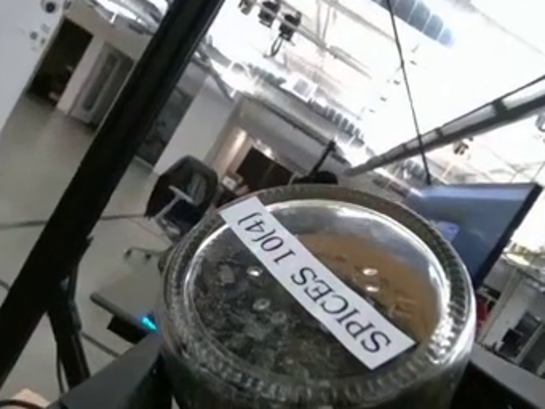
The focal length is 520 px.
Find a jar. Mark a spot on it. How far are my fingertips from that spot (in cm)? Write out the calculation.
Where the fingertips would meet: at (314, 364), depth ≈ 10.9 cm
Jar: at (315, 304), depth ≈ 8.5 cm
Forward = object depth - fingertip depth = 8.5 - 10.9 = -2.4 cm
Right of the fingertips ≈ -0.2 cm
Down from the fingertips ≈ -1.4 cm
Straight-line distance = √(forward² + right² + down²) = √((-2.4)² + (-0.2)² + (-1.4)²) = 2.8 cm
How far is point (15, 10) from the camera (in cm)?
374.0
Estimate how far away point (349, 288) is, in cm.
8.7
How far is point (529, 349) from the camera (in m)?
5.275
